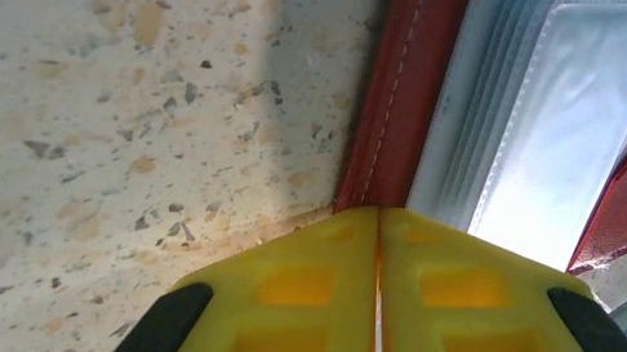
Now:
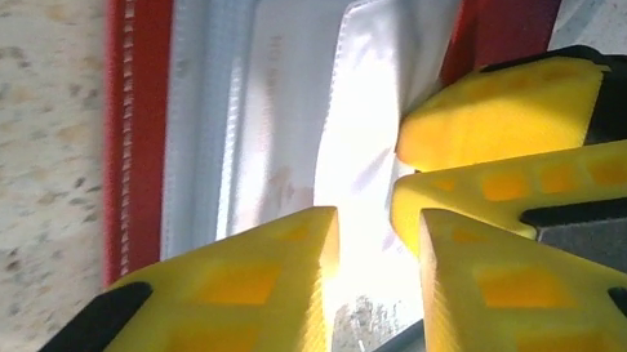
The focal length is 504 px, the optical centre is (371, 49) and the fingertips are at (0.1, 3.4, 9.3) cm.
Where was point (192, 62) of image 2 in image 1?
[459, 100]
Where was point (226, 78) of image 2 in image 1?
[491, 114]
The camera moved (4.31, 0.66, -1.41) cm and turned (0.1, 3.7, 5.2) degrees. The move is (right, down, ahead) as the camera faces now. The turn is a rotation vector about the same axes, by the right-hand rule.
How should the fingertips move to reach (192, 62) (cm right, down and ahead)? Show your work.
In image 1: (459, 100)
Lens distortion: small
Corrected for the turn = (459, 100) rotated by (-0.1, -3.7, -5.2) degrees = (430, 94)
Parallax in x = 430 - 192 = 238 px
Pixels from centre = 430 - 371 = 59 px
Depth = (focal length * move right - pixels from centre * move ahead) / parallax = (504 * 4.31 - 59 * (-1.41)) / 238 = (2172.24 - (-83.19)) / 238 = 2255.43 / 238 = 9.5 cm
Right of the camera = (x - centre x) * depth / focal length = (192 - 371) * 9.5 / 504 = -3.4 cm
Down from the camera = (y - centre y) * depth / focal length = (62 - 49) * 9.5 / 504 = 0.2 cm
Offset = (right, down, depth) - fingertips = (-3.4, 0.2, 9.5) - (0.1, 3.4, 9.3) = (-3.5, -3.2, 0.2) cm
If I closed now, would that point be between the fingertips? no
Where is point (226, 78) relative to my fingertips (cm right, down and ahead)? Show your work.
In image 1: (491, 114)
Lens distortion: small
Corrected for the turn = (491, 114) rotated by (-0.1, -3.7, -5.2) degrees = (462, 104)
Parallax in x = 462 - 226 = 236 px
Pixels from centre = 462 - 371 = 91 px
Depth = (focal length * move right - pixels from centre * move ahead) / parallax = (504 * 4.31 - 91 * (-1.41)) / 236 = (2172.24 - (-128.31)) / 236 = 2300.55 / 236 = 9.7 cm
Right of the camera = (x - centre x) * depth / focal length = (226 - 371) * 9.7 / 504 = -2.8 cm
Down from the camera = (y - centre y) * depth / focal length = (78 - 49) * 9.7 / 504 = 0.6 cm
Offset = (right, down, depth) - fingertips = (-2.8, 0.6, 9.7) - (0.1, 3.4, 9.3) = (-2.9, -2.8, 0.4) cm
If I closed now, would that point be between the fingertips? no
